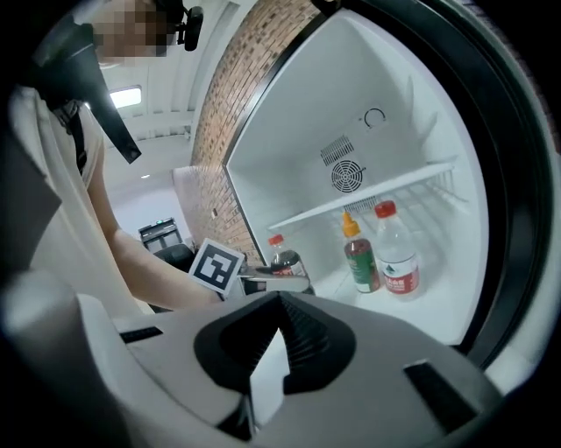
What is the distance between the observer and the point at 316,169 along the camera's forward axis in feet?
1.182

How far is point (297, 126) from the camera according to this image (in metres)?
0.249

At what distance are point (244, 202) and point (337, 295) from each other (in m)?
0.322

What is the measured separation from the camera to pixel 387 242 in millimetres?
170

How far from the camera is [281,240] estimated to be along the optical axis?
0.824ft

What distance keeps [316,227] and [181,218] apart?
17.488 ft

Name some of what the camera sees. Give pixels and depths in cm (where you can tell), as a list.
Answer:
- yellow-capped bottle (359, 258): 22.8 cm
- clear red-capped bottle (396, 255)

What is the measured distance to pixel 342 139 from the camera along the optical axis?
0.275 metres

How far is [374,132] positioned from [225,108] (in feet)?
3.418

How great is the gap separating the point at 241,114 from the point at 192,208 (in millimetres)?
2679

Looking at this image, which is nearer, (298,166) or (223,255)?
(223,255)

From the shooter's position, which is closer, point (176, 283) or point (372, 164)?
point (176, 283)

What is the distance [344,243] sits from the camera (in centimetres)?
37.7

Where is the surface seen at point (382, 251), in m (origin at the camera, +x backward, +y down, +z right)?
(-0.178, 0.044, 0.163)

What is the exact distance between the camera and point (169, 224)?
163.01 inches

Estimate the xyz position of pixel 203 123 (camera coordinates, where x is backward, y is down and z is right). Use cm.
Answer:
(-107.4, -104.8, -79.8)

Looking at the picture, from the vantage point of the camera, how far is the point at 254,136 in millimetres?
243

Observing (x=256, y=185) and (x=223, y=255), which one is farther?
(x=256, y=185)
